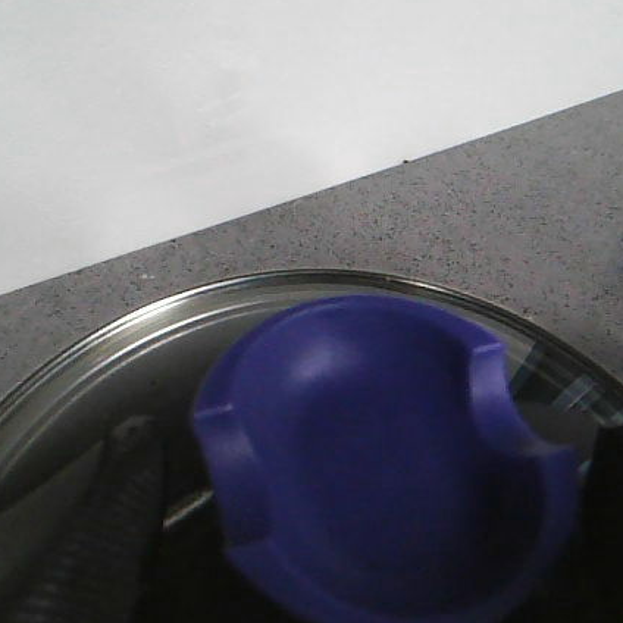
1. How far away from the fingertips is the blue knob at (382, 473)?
0.2 inches
